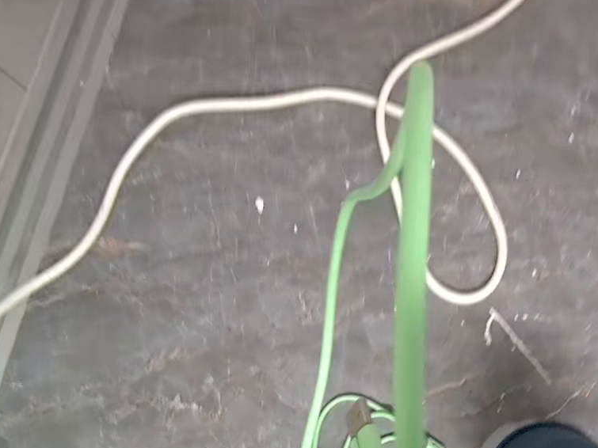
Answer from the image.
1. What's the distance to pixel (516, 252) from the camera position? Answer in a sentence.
Relative to the camera, pixel (516, 252) sits at a depth of 40.6 cm.
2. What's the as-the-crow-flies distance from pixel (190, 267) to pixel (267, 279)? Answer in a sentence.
Measured in 3D, the distance from pixel (190, 267) to pixel (267, 279) is 6.0 cm.
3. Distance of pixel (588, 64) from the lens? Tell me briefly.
Pixel (588, 64) has a depth from the camera of 43.2 cm.
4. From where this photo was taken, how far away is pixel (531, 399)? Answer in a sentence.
The distance between the camera and pixel (531, 399) comes out to 38.0 cm.
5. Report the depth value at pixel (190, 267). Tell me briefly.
In camera coordinates, pixel (190, 267) has a depth of 44.2 cm.
